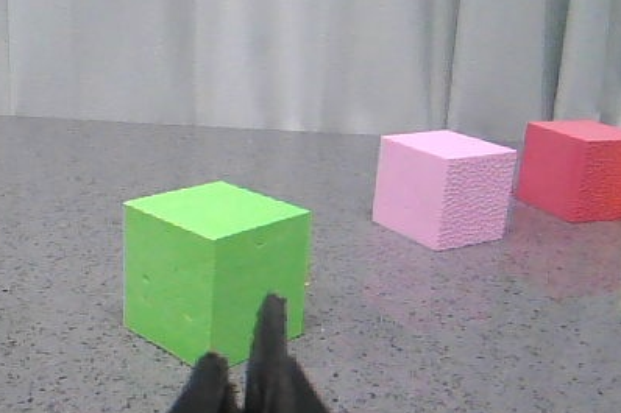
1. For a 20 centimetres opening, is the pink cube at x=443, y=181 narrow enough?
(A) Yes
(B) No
A
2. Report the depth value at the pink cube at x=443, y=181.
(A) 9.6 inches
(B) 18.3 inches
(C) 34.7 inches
B
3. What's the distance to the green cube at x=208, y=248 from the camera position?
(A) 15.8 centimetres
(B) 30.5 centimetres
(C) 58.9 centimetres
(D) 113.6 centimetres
B
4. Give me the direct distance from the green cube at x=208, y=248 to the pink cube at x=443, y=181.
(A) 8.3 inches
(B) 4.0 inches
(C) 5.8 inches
A
